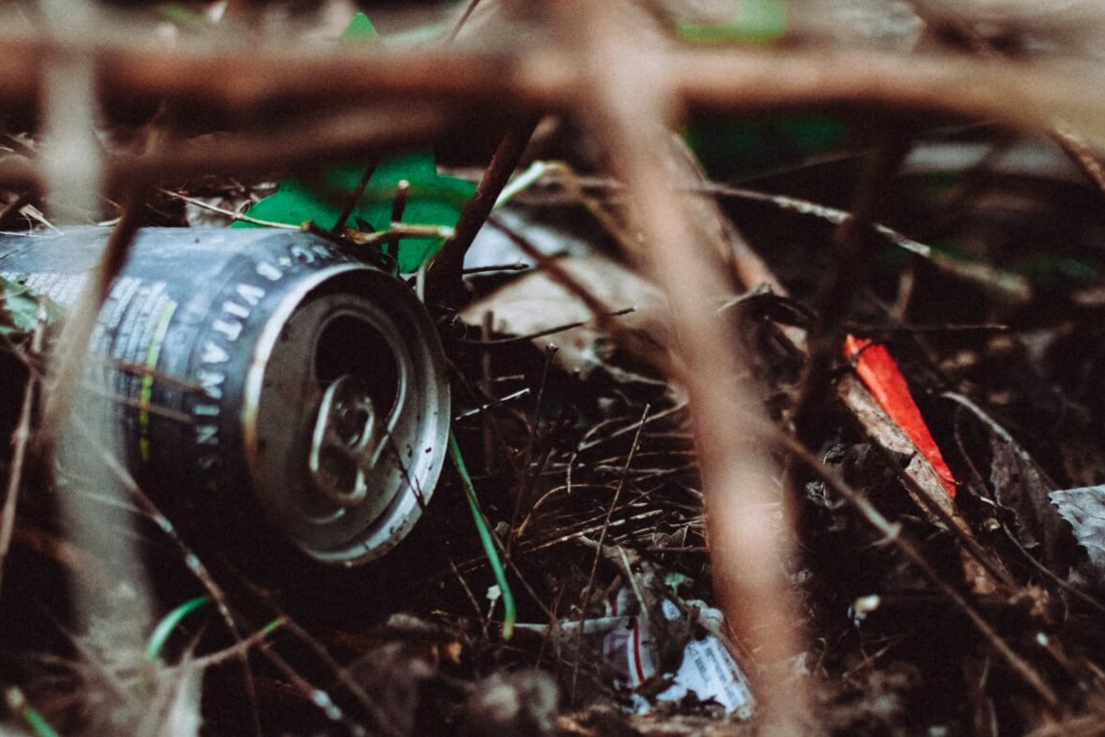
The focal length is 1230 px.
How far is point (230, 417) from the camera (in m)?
0.202
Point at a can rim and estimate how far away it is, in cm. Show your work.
Location: (417, 393)
Edges: (359, 263), (370, 559)
Span in pixels = sqrt((370 - 359)**2 + (559 - 263)**2) = 296 px
Real span ~ 5.7 cm
Distance = focal length * real span / span in pixels = 1230 * 5.7 / 296 = 23.7 cm
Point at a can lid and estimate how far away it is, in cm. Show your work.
Location: (347, 413)
Edges: (336, 561), (358, 265)
Span in pixels = sqrt((358 - 336)**2 + (561 - 265)**2) = 297 px
Real span ~ 5.5 cm
Distance = focal length * real span / span in pixels = 1230 * 5.5 / 297 = 22.8 cm
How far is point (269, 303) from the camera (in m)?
0.210
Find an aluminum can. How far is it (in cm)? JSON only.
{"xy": [260, 383], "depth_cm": 20.3}
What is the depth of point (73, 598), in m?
0.206
